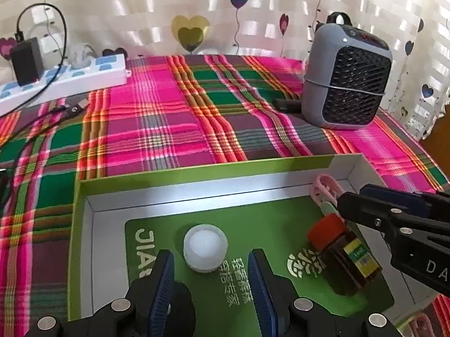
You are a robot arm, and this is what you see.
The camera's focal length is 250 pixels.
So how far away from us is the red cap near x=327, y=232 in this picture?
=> About 6.1 inches from the camera.
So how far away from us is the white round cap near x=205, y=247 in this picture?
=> About 5.9 inches from the camera.
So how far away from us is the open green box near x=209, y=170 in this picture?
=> About 6.9 inches from the camera.
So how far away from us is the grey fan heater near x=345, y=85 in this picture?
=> About 9.2 inches from the camera.
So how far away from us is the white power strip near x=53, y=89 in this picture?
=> About 11.2 inches from the camera.
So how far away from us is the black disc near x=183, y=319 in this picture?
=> About 5.0 inches from the camera.
